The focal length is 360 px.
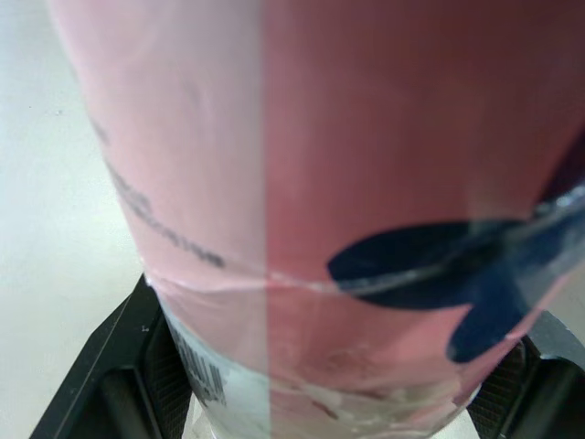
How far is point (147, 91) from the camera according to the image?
61mm

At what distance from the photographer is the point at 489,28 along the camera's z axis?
0.165ft

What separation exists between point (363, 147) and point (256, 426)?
0.053 meters

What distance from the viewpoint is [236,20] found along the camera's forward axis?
67 mm

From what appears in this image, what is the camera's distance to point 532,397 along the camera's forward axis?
0.066 metres

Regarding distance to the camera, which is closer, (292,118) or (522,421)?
(292,118)

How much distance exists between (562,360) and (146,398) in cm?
7.5

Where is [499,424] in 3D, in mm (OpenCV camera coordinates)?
(38, 38, 65)

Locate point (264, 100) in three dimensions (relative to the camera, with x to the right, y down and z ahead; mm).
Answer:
(-4, -17, 51)

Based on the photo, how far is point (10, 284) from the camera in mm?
116

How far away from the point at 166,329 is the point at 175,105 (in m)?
0.039

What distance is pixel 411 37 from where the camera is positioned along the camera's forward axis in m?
0.062

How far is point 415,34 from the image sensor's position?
63 millimetres

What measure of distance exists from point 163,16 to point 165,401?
0.074 m

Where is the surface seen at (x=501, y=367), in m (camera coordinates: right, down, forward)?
(0.040, 0.029, 0.068)

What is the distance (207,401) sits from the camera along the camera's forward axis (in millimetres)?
66

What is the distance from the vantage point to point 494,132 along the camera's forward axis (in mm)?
60

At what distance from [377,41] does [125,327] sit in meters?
0.065
